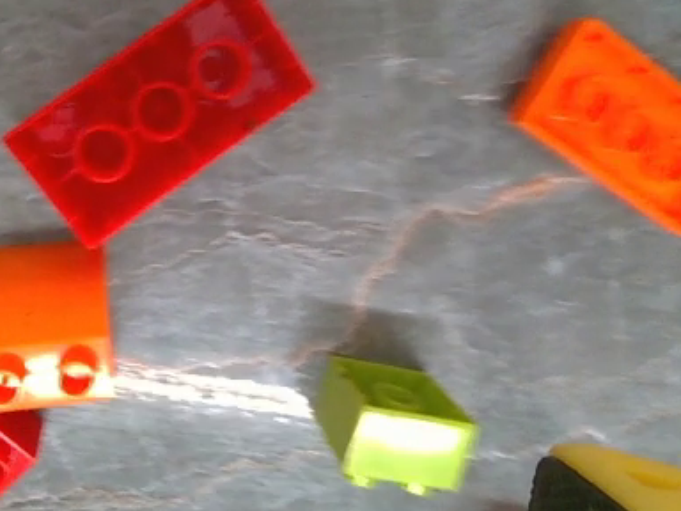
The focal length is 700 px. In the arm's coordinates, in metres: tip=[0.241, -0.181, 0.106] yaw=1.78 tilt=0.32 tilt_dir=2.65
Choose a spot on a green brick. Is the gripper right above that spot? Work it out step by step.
Green brick: pixel (391, 424)
Where the gripper would land: (179, 274)
Offset right in the image: about 0.048 m
Offset up in the image: about -0.033 m
Image right, in the arm's axes = (cos(yaw), sin(yaw)) = (cos(1.78), sin(1.78)) = (-0.208, 0.978)
Image up, in the arm's axes = (-sin(yaw), cos(yaw)) = (-0.978, -0.208)
Move = offset right * image right + offset up * image up = 0.048 * (-0.208, 0.978) + (-0.033) * (-0.978, -0.208) = (0.022, 0.054) m
New position = tip + move = (0.241, -0.181) + (0.022, 0.054) = (0.263, -0.127) m
Distance to move = sqrt(0.022^2 + 0.054^2) = 0.058 m
Lined up (within 0.02 m)? 0.058 >= 0.02, so no
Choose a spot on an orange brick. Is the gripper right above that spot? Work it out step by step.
Orange brick: pixel (600, 102)
Where the gripper would land: (179, 274)
Offset right in the image: about 0.114 m
Offset up in the image: about 0.043 m
Image right, in the arm's axes = (cos(yaw), sin(yaw)) = (cos(1.78), sin(1.78)) = (-0.208, 0.978)
Image up, in the arm's axes = (-sin(yaw), cos(yaw)) = (-0.978, -0.208)
Move = offset right * image right + offset up * image up = 0.114 * (-0.208, 0.978) + 0.043 * (-0.978, -0.208) = (-0.066, 0.103) m
New position = tip + move = (0.241, -0.181) + (-0.066, 0.103) = (0.175, -0.078) m
Distance to move = sqrt((-0.066)^2 + 0.103^2) = 0.122 m
Lined up (within 0.02 m)? 0.122 >= 0.02, so no
